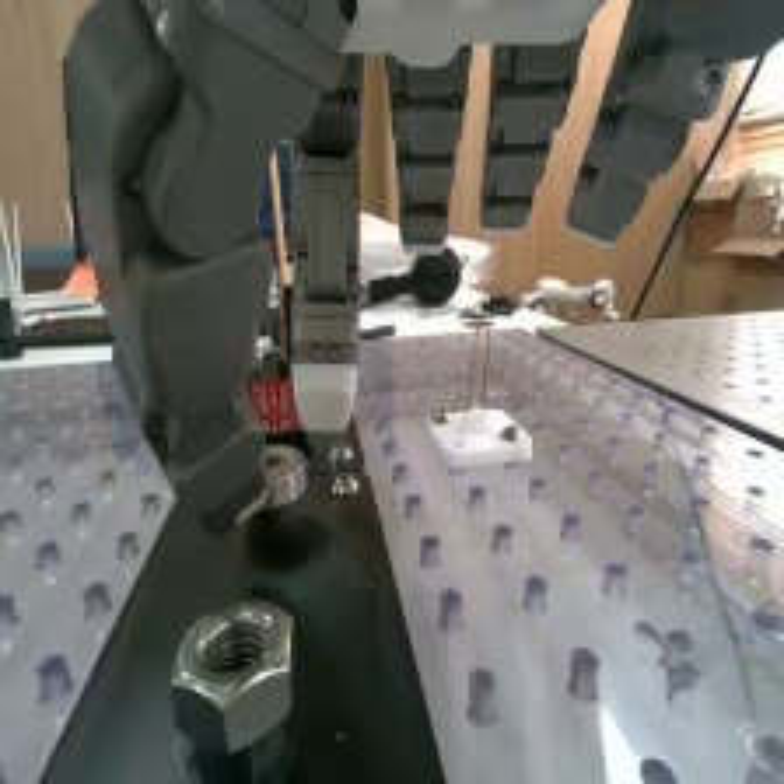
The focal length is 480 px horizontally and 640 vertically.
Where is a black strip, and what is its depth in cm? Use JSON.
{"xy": [358, 684], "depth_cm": 9.7}
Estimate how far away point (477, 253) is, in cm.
115.5
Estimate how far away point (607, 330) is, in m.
0.436
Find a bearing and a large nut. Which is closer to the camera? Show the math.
Bearing: pixel (285, 474), depth ≈ 14.0 cm
Large nut: pixel (239, 698), depth ≈ 7.3 cm
Compare the depths: 7.3 < 14.0
Closer to the camera: large nut
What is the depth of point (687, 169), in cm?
284.1
